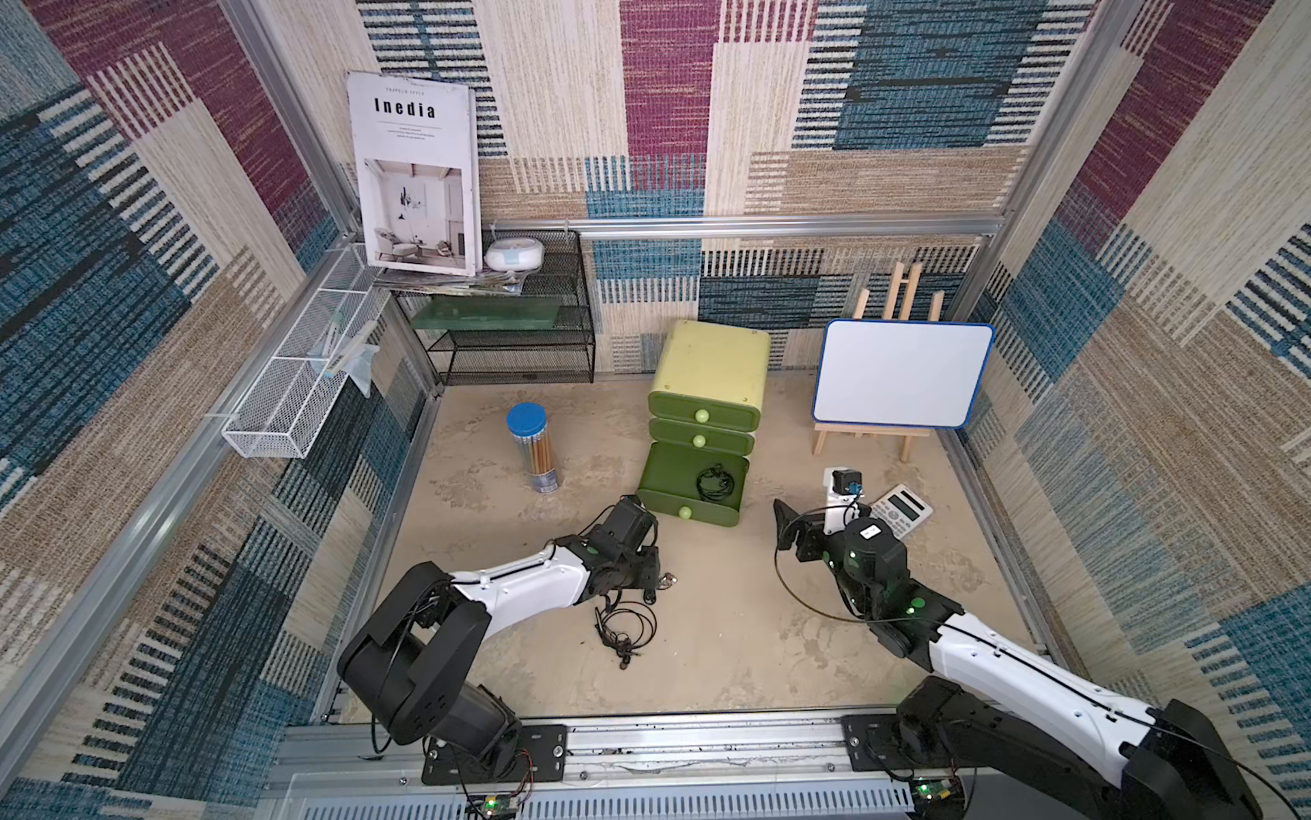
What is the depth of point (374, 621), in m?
0.47
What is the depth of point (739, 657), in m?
0.84
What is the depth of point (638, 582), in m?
0.81
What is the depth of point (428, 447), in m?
1.11
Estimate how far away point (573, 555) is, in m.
0.64
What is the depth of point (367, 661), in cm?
45.3
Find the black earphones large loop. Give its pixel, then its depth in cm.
(700, 477), 103.5 cm
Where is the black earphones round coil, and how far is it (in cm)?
(713, 482), 103.3 cm
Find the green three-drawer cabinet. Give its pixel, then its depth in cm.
(705, 398), 88.8 cm
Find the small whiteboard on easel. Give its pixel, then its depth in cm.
(877, 376), 99.6 cm
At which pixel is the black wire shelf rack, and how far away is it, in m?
(542, 333), 1.168 m
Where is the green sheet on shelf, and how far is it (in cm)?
(435, 315), 102.2 cm
